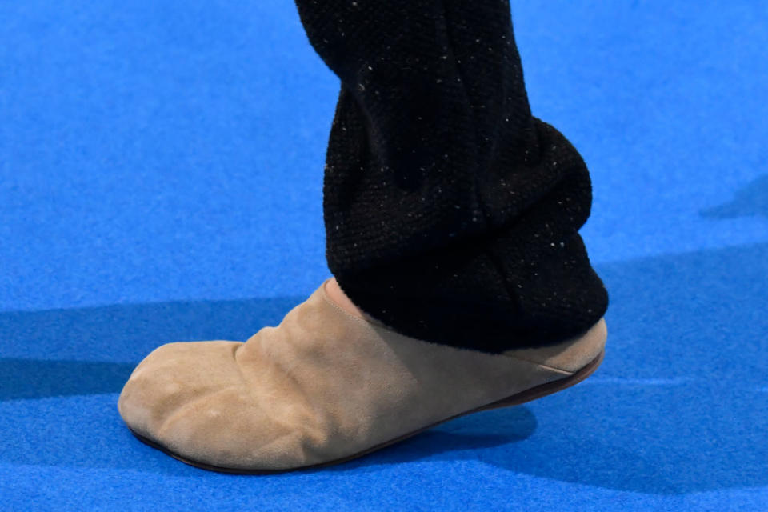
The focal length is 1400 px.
Operator: From where this photo was taken, how far away is the flat slipper shoe at <330, 390>?
Robot: 31.0 inches.
Operator: From where the camera sits, does the surface at <48, 386> lie nearer than the surface at <504, 205>? Yes or no?
Robot: No.
Operator: I'd like to know the distance between the shoe sole at <493, 406> and the flat slipper shoe at <330, 390>.
Robot: 3.8 inches.
Operator: Find the distance between the surface at <396, 318> and the surface at <504, 205>.
Robot: 3.5 inches.
Operator: Range to the shoe sole?
Robot: 31.8 inches.
